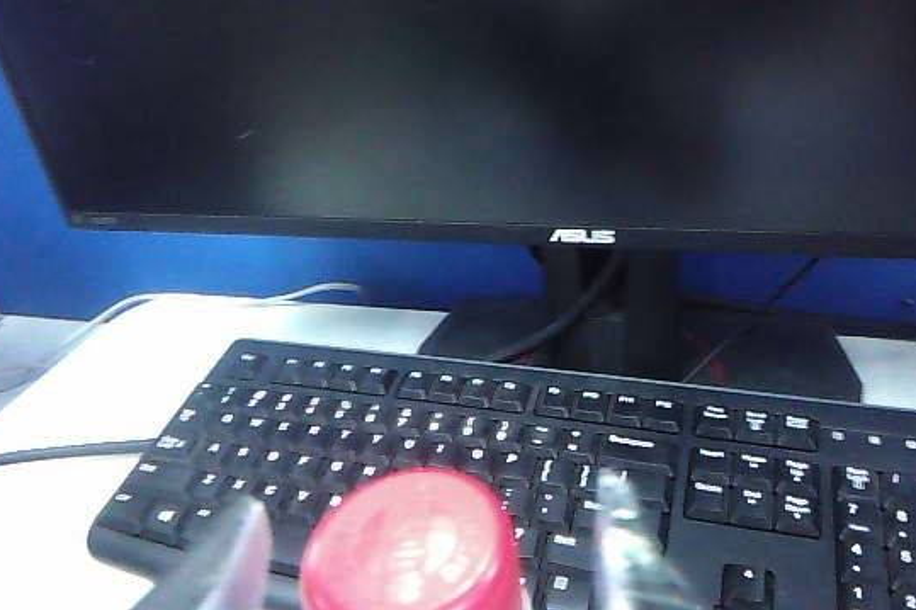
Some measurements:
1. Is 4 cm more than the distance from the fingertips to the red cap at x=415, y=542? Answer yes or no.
Yes.
